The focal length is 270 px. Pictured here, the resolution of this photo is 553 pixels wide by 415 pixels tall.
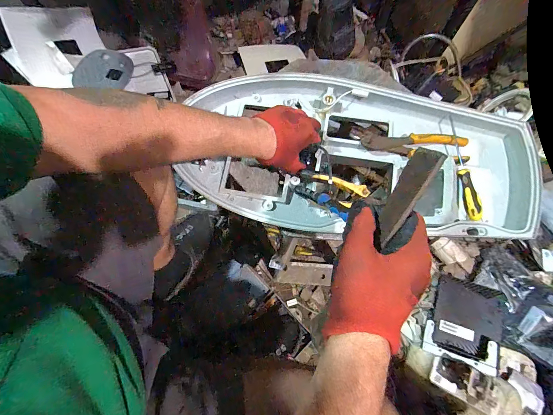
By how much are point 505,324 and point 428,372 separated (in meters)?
0.236

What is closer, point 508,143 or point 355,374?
point 355,374

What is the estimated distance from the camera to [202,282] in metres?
0.732

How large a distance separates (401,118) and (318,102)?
6.13 inches

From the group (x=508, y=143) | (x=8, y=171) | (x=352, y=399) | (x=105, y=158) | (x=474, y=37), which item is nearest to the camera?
(x=352, y=399)

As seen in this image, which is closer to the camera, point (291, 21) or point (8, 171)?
point (8, 171)

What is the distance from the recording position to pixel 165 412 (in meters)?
0.300

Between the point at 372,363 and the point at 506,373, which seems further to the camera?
the point at 506,373

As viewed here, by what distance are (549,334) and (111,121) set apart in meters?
0.995

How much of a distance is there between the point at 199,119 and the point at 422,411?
82.8 cm

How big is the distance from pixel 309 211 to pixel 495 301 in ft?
2.027

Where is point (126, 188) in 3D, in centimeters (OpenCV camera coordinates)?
(-21.3, -2.7, 38.3)

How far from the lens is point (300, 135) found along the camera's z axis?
1.334 feet

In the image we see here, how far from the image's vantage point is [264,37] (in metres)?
1.166

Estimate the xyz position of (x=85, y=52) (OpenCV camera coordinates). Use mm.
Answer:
(-589, -477, 828)

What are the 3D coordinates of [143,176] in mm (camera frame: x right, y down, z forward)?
(-194, -46, 392)

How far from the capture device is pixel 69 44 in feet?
2.599

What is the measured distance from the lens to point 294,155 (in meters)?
0.424

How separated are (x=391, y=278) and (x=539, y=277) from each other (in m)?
0.812

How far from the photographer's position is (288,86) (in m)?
0.504

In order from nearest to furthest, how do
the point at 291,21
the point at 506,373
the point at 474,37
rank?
1. the point at 506,373
2. the point at 474,37
3. the point at 291,21

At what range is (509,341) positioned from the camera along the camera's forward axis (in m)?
0.676

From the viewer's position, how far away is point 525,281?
0.721m
